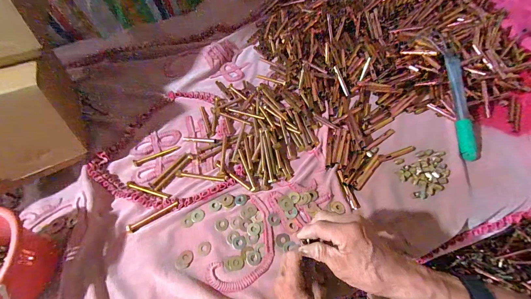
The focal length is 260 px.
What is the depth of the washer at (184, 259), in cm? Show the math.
Opposite edges: (184, 250), (184, 268)
Physical size ≈ 3.3 cm
Apparent size = 268 - 250 = 18 px
Depth = focal length × physical size / apparent size = 260 × 3.3 / 18 = 47.7 cm
